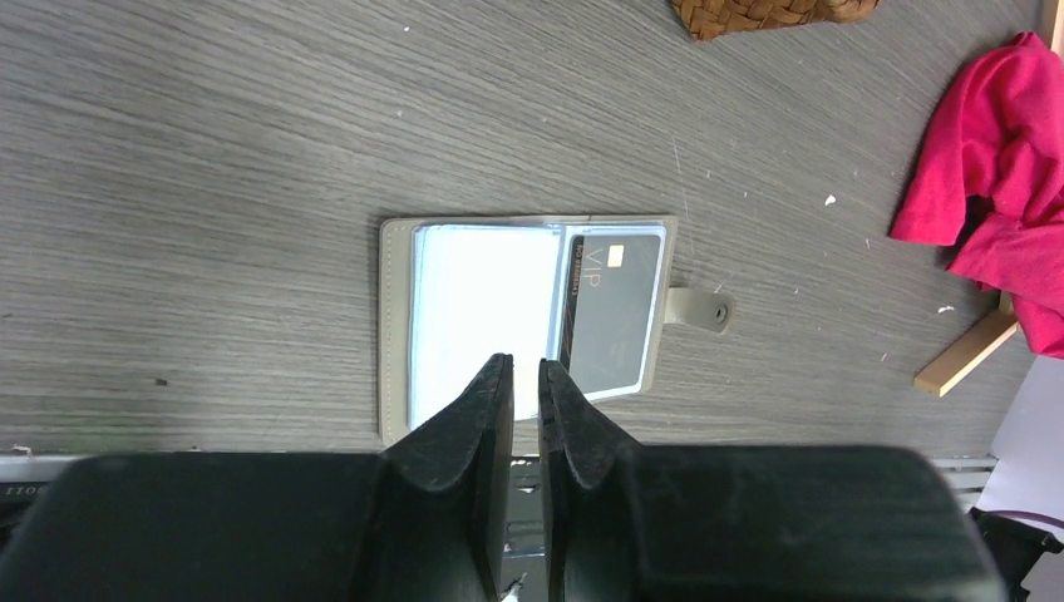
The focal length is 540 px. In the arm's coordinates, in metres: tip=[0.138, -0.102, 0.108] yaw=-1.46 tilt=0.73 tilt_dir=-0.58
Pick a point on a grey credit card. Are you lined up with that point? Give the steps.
Grey credit card: pixel (611, 282)
Spot straight below the gripper: (413, 283)
Gap right in the picture ≈ 0.102 m
Gap up in the picture ≈ -0.014 m
Picture right, in the arm's axes = (cos(yaw), sin(yaw)) = (cos(-1.46), sin(-1.46)) = (0.111, -0.994)
Picture up, in the arm's axes = (-sin(yaw), cos(yaw)) = (0.994, 0.111)
Move = gap right * picture right + gap up * picture up = 0.102 * (0.111, -0.994) + (-0.014) * (0.994, 0.111) = (-0.003, -0.103) m
New position = tip + move = (0.138, -0.102) + (-0.003, -0.103) = (0.135, -0.205) m
Distance to move = sqrt((-0.003)^2 + (-0.103)^2) = 0.103 m
Lined up (within 0.02 m)? 0.103 >= 0.02, so no
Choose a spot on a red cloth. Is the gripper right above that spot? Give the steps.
Red cloth: pixel (991, 157)
Spot straight below the gripper: (413, 283)
Gap right in the picture ≈ 0.413 m
Gap up in the picture ≈ 0.039 m
Picture right, in the arm's axes = (cos(yaw), sin(yaw)) = (cos(-1.46), sin(-1.46)) = (0.111, -0.994)
Picture up, in the arm's axes = (-sin(yaw), cos(yaw)) = (0.994, 0.111)
Move = gap right * picture right + gap up * picture up = 0.413 * (0.111, -0.994) + 0.039 * (0.994, 0.111) = (0.085, -0.406) m
New position = tip + move = (0.138, -0.102) + (0.085, -0.406) = (0.223, -0.508) m
Distance to move = sqrt(0.085^2 + (-0.406)^2) = 0.415 m
Lined up (within 0.02 m)? 0.415 >= 0.02, so no
